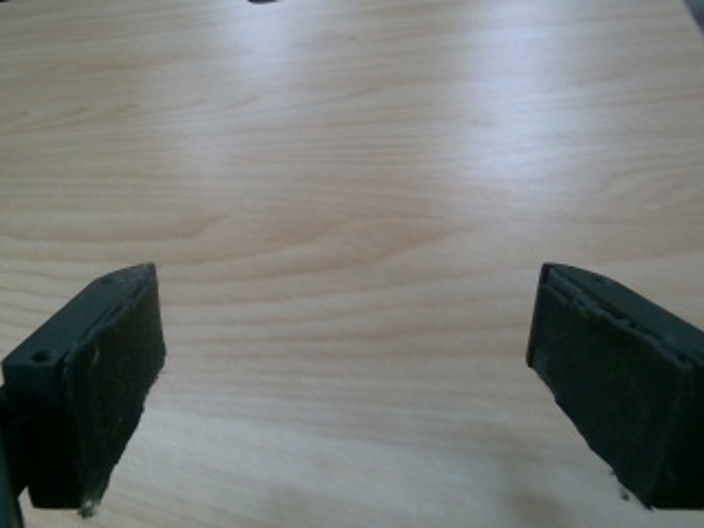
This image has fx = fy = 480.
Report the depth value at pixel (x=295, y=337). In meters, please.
About 0.157 m from the camera.
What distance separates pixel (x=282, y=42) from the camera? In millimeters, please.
Pixel (x=282, y=42) sits about 308 mm away.
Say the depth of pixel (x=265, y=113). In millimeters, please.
Somewhere near 251 mm.
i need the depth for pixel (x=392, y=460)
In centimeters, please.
The depth is 12.8 cm.
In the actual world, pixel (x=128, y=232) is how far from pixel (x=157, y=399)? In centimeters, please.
Somewhere around 8.7 cm.
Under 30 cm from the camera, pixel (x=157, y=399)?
yes
